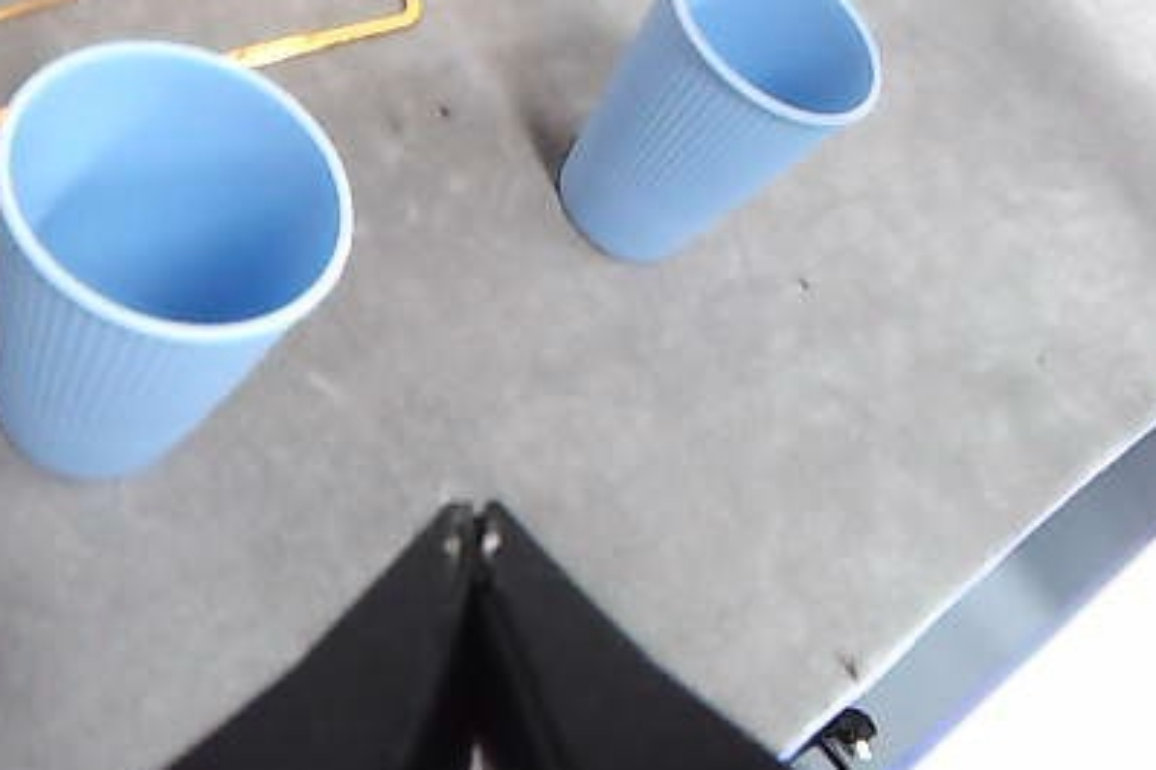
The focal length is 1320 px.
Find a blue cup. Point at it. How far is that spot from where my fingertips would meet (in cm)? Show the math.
Where the fingertips would meet: at (471, 546), depth ≈ 13.3 cm
Blue cup: at (175, 204), depth ≈ 35.9 cm
Forward = object depth − fingertip depth = 35.9 − 13.3 = 22.6 cm
Right of the fingertips ≈ -8.0 cm
Down from the fingertips ≈ -4.7 cm
Total distance = √(forward² + right² + down²) = √(22.6² + (-8.0)² + (-4.7)²) = 24.4 cm
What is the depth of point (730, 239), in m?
0.542
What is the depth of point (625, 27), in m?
0.588
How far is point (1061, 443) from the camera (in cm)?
55.7
